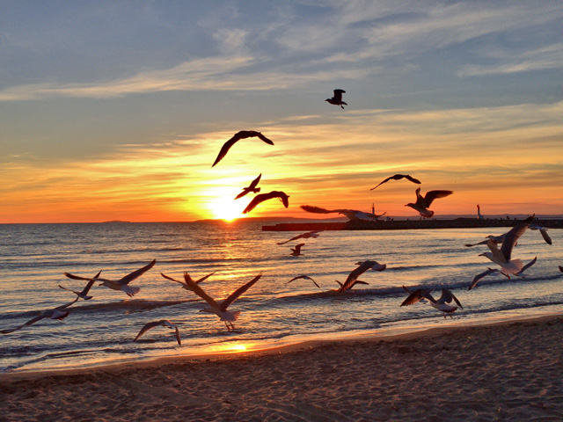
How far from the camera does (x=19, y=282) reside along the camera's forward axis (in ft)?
94.9

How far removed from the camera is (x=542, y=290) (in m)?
21.8

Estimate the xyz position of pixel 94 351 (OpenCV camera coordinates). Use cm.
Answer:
(-492, 370, 1287)

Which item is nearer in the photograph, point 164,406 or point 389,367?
point 164,406

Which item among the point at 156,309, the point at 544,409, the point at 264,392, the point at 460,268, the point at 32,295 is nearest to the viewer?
the point at 544,409

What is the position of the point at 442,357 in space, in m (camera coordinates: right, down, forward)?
(3.65, 3.33, 11.10)

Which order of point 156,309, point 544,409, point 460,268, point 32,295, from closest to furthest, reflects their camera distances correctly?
point 544,409 < point 156,309 < point 32,295 < point 460,268

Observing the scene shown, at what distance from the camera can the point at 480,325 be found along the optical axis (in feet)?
47.6

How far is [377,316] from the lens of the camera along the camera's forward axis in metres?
17.3

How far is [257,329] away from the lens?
1537cm

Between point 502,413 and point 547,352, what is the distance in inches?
171

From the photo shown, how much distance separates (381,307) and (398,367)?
8.79m

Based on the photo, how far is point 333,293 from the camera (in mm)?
22453

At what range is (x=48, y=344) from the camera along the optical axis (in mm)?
13570

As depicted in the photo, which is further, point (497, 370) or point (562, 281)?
point (562, 281)

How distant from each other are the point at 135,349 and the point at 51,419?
485 centimetres

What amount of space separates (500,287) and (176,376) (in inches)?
705

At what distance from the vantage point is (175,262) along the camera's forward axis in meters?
44.7

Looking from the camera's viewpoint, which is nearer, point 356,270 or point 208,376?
point 356,270

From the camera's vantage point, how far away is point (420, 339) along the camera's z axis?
12883 millimetres

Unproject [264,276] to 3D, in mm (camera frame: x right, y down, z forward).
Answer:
(-1075, 4109, 30625)

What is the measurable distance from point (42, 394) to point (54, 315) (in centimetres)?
203

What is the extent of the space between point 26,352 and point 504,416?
11277 mm
